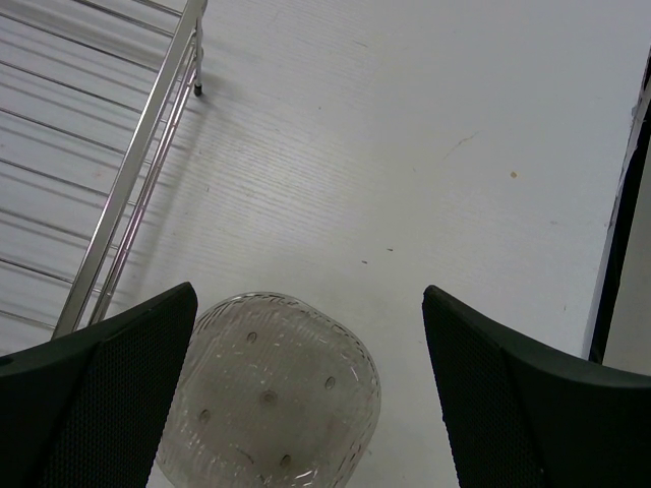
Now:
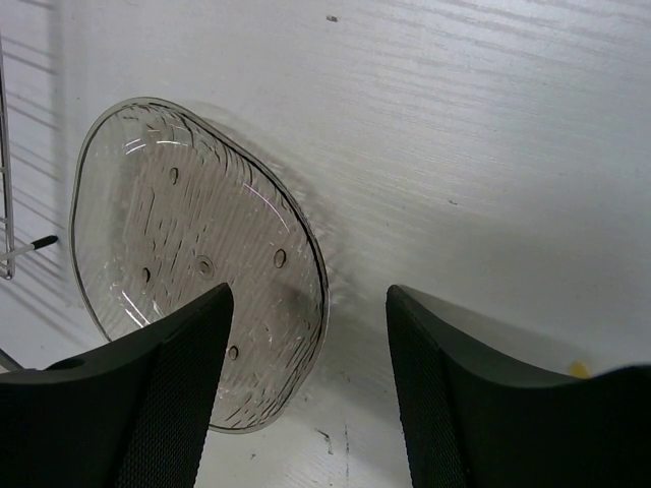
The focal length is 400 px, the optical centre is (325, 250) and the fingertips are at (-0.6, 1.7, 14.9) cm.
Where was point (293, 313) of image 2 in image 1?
[339, 422]
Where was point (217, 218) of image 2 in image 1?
[283, 361]
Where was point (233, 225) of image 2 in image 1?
[296, 366]
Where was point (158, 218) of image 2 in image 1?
[227, 369]
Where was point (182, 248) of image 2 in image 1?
[247, 389]
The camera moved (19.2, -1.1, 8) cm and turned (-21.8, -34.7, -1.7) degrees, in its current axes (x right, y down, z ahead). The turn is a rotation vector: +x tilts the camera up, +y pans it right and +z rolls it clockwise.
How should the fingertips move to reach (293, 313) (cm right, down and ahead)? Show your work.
In image 1: (339, 422)
Lens distortion: small
Without the rotation = (339, 422) rotated by (21.8, 34.7, 1.7) degrees = (606, 279)
Disparity in x = 606 − 293 = 313 px
Pixels from centre = 606 − 325 = 281 px
Depth = (focal length × move right − pixels from centre × move ahead) ÷ disparity = (400 × 19.2 − 281 × 8) ÷ 313 = (7680 − 2248) ÷ 313 = 5432 ÷ 313 = 17.4 cm
Right of the camera = (x − centre x) × depth ÷ focal length = (293 − 325) × 17.4 ÷ 400 = -1.4 cm
Down from the camera = (y − centre y) × depth ÷ focal length = (313 − 250) × 17.4 ÷ 400 = 2.7 cm
Offset = (right, down, depth) − fingertips = (-1.4, 2.7, 17.4) − (-0.6, 1.7, 14.9) = (-0.8, 1.0, 2.5) cm
Between the fingers? no
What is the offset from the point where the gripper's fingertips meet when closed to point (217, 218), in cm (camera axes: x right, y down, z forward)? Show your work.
In image 1: (283, 361)
Lens distortion: small
Without the rotation = (283, 361) rotated by (21.8, 34.7, 1.7) degrees = (543, 208)
Disparity in x = 543 − 217 = 326 px
Pixels from centre = 543 − 325 = 218 px
Depth = (focal length × move right − pixels from centre × move ahead) ÷ disparity = (400 × 19.2 − 218 × 8) ÷ 326 = (7680 − 1744) ÷ 326 = 5936 ÷ 326 = 18.2 cm
Right of the camera = (x − centre x) × depth ÷ focal length = (217 − 325) × 18.2 ÷ 400 = -4.9 cm
Down from the camera = (y − centre y) × depth ÷ focal length = (218 − 250) × 18.2 ÷ 400 = -1.5 cm
Offset = (right, down, depth) − fingertips = (-4.9, -1.5, 18.2) − (-0.6, 1.7, 14.9) = (-4.3, -3.2, 3.3) cm
Between the fingers? no
